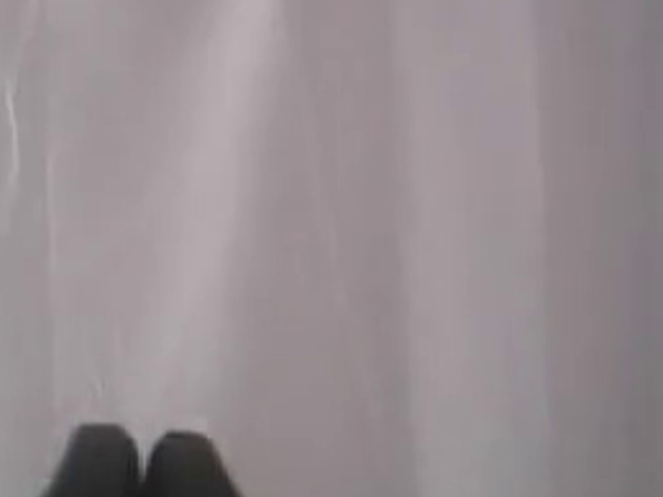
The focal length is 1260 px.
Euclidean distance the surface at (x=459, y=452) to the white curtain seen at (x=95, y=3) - 27.6 cm
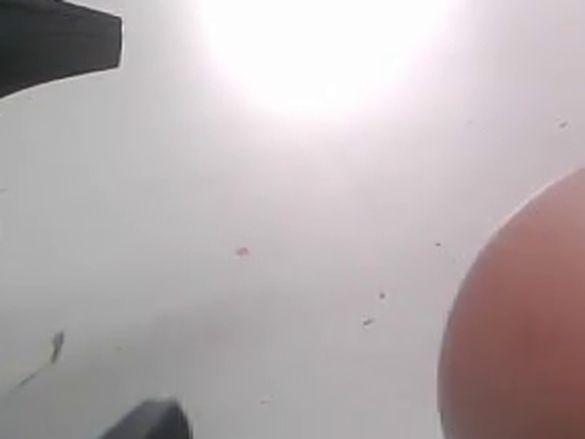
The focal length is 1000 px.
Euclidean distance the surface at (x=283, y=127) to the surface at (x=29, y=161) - 13.4 cm
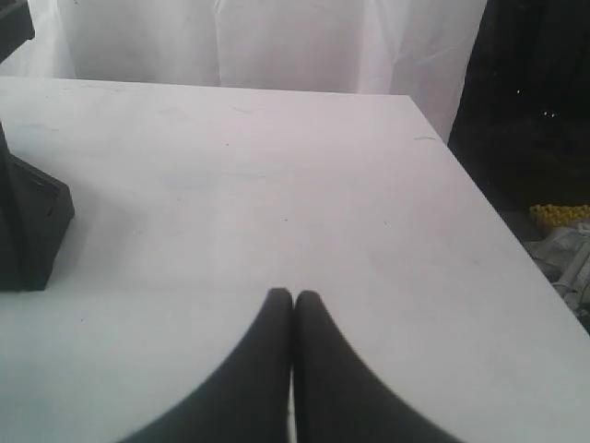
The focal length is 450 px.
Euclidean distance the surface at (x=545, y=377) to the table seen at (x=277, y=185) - 28.9 cm
